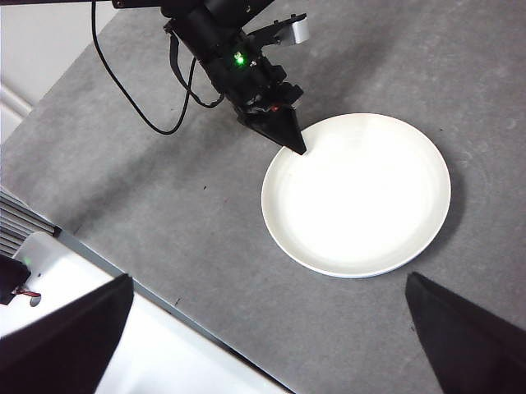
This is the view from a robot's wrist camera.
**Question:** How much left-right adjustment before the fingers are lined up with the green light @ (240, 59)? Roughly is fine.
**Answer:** Left: 3 cm.

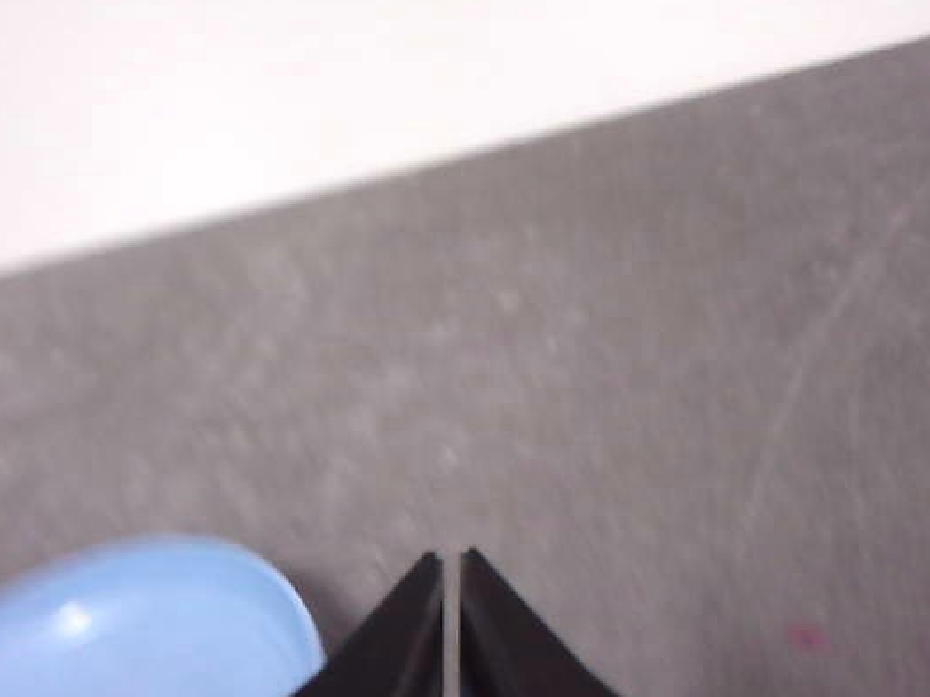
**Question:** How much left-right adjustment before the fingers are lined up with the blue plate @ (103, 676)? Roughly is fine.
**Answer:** Left: 13 cm.

